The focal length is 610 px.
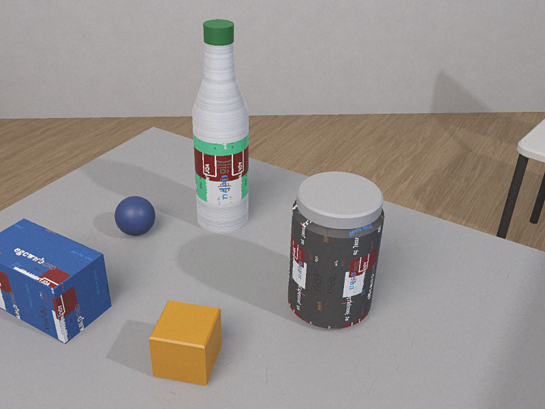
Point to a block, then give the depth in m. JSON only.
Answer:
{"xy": [186, 342], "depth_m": 0.488}

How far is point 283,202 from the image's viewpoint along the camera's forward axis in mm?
753

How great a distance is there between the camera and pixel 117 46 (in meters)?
2.69

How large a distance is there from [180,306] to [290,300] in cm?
11.3

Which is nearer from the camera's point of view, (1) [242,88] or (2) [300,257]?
(2) [300,257]

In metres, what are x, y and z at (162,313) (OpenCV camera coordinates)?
(-0.093, 0.093, 0.515)

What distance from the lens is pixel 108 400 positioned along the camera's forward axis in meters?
0.50

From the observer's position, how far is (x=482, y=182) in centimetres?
245.7

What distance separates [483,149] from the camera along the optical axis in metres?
2.70

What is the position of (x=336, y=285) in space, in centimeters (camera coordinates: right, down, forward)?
(5.6, 7.2, 53.5)

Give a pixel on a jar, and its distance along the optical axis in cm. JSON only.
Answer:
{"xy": [334, 249], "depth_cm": 51.4}

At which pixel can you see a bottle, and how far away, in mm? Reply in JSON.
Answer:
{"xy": [221, 135], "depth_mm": 628}

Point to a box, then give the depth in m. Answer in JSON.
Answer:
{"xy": [51, 280], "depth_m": 0.520}

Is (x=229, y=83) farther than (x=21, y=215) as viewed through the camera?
No

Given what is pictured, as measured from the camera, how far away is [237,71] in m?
2.81

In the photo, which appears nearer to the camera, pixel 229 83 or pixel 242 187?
pixel 229 83

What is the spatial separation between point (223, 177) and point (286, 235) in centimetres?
10.3

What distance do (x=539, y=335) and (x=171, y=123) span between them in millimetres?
2433

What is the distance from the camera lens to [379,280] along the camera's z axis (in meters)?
0.63

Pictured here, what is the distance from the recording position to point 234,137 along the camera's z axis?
2.079 feet

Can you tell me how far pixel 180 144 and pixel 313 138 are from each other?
1912 millimetres
